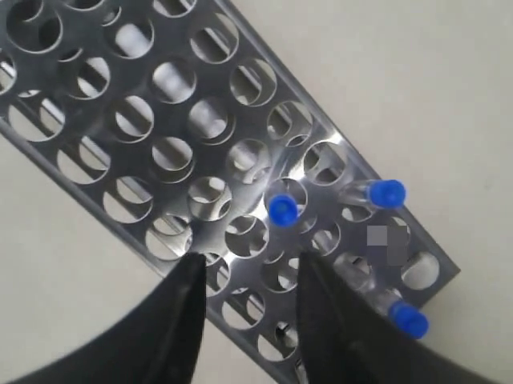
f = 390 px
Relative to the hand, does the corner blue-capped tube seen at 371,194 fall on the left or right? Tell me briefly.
Right.
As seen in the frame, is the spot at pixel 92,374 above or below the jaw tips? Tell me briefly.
In the frame, the spot at pixel 92,374 is below the jaw tips.
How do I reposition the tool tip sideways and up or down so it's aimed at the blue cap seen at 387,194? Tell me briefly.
Shift it 5.5 cm to the right and 0.9 cm up.
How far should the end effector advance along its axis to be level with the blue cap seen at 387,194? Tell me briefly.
Close to 4.6 cm.
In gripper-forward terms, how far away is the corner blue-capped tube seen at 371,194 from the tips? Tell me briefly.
Roughly 5.3 cm.
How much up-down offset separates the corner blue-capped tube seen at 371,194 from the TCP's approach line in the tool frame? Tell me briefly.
Just 0.6 cm up.
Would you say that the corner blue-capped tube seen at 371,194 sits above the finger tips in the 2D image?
Yes.
